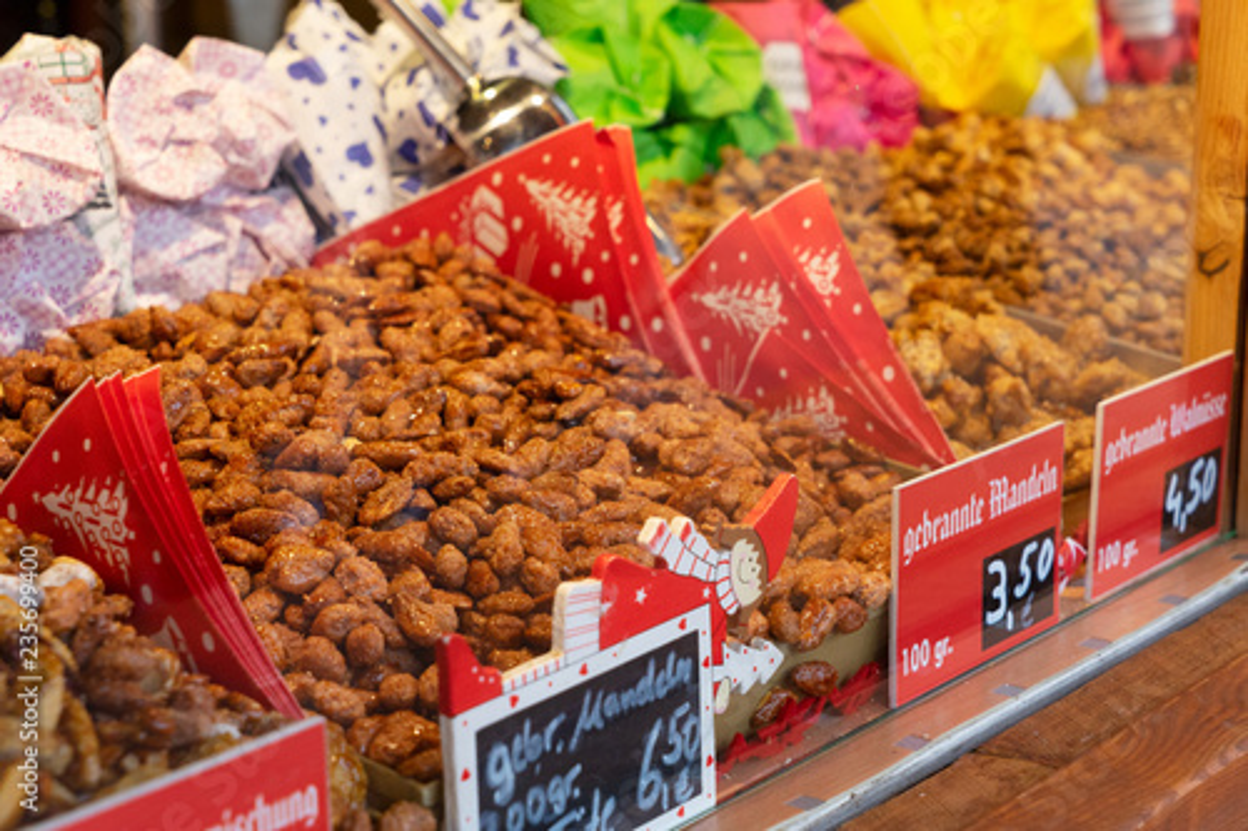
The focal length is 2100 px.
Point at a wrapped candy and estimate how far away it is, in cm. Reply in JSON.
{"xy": [203, 170], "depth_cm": 140.1}
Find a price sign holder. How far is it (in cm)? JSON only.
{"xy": [974, 562], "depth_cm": 122.4}
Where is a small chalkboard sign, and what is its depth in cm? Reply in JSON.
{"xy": [590, 722], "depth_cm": 102.9}
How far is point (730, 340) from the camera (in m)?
1.403
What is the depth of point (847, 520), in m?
1.260
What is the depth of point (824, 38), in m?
1.910
